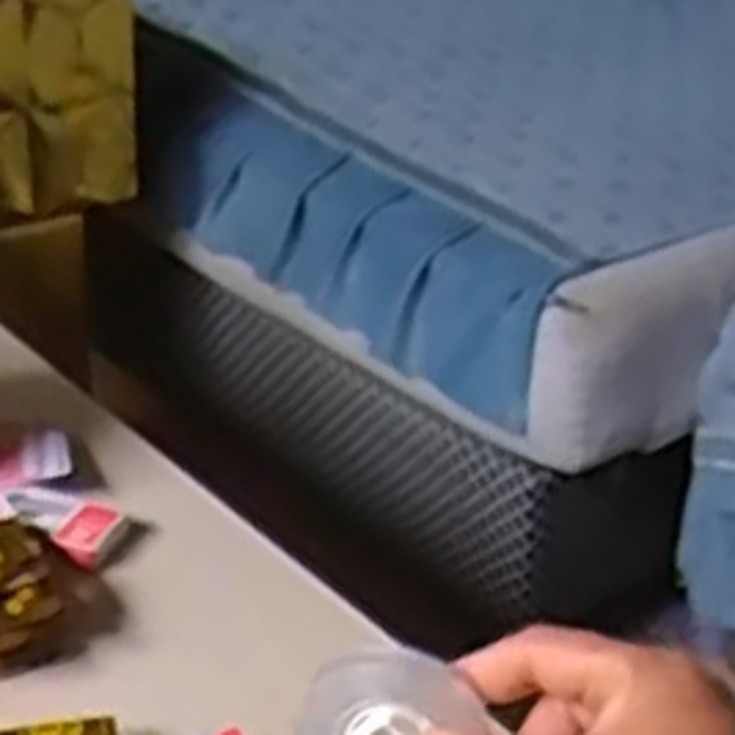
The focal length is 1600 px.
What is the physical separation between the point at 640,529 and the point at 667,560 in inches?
1.79

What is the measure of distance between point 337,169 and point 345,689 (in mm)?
971

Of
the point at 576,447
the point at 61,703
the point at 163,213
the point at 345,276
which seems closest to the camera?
the point at 61,703

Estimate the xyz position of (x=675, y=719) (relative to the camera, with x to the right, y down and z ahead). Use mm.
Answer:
(88, 100, 447)

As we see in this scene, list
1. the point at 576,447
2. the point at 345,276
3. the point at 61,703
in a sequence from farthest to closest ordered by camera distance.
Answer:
1. the point at 345,276
2. the point at 576,447
3. the point at 61,703

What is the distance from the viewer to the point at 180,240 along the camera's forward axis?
4.997 ft

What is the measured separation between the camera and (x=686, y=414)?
4.287 ft

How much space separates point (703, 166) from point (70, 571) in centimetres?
82.5

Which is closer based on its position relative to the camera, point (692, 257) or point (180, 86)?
point (692, 257)

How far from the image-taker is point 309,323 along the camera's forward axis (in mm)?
1422

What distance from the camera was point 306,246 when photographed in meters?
1.402

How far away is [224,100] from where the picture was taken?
1542mm

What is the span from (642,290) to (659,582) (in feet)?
1.064

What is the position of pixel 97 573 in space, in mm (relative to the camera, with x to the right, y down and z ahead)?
(-127, 98, 763)

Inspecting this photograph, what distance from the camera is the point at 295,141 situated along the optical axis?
1.473 metres

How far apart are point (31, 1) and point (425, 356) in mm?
433

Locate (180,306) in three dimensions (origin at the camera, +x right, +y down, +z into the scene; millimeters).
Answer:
(-185, -59, 1614)

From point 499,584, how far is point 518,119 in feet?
1.349

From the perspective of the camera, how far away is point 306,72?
153.2cm

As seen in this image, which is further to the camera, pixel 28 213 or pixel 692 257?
pixel 28 213

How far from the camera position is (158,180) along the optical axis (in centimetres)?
152.6

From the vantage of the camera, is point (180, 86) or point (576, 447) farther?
point (180, 86)

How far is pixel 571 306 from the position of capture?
48.07 inches
